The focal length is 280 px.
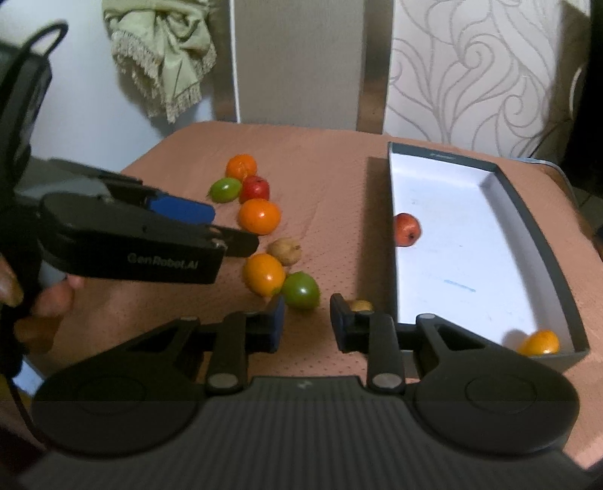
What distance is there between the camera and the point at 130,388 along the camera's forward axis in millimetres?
46

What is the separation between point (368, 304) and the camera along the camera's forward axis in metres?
0.189

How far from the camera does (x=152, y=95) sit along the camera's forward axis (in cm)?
45.8

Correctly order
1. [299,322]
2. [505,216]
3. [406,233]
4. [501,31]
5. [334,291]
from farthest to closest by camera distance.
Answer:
[501,31] → [505,216] → [406,233] → [334,291] → [299,322]

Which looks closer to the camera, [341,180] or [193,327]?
[193,327]

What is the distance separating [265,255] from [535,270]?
0.272m

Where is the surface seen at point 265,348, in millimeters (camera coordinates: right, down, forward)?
(-14, 41, 93)

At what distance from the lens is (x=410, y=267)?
9.45 inches

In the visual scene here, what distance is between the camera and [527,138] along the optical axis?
0.504 m

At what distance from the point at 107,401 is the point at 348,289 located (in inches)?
7.87

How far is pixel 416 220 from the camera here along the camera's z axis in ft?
0.810

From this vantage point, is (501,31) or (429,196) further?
(501,31)

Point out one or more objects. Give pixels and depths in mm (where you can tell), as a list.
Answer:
- green fruit [300, 290]
- green cloth [166, 49]: 426 mm
- black box [447, 251]: 256 mm
- red fruit [407, 229]: 243 mm
- small brown fruit [360, 305]

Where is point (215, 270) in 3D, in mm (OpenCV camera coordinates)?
(-46, 18, 134)

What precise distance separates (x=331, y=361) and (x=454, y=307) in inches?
4.49

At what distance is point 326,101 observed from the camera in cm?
54.9

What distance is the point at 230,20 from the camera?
0.458 metres

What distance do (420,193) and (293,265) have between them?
0.655 ft
